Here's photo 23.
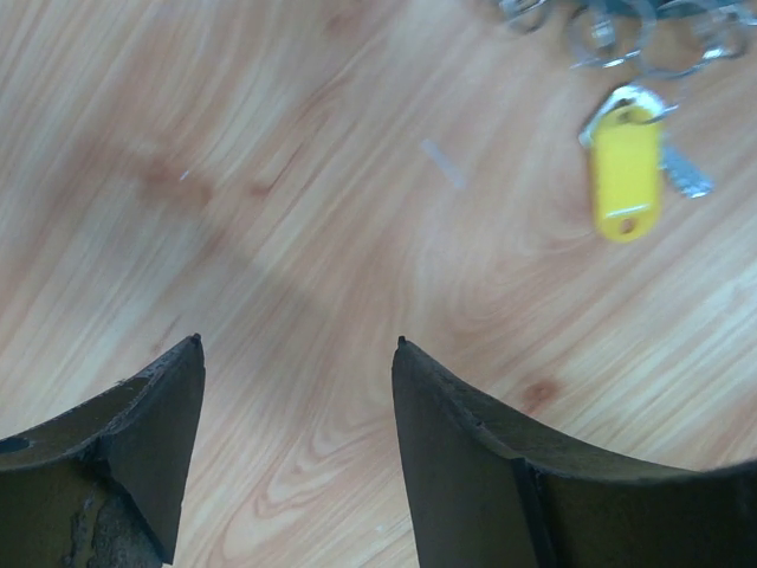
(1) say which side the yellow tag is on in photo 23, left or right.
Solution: right
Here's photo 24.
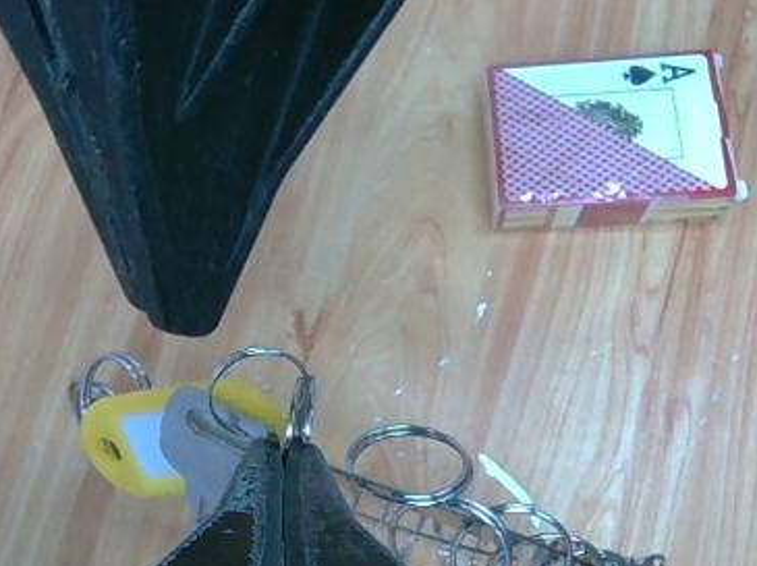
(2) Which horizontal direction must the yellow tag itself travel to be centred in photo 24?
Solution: right
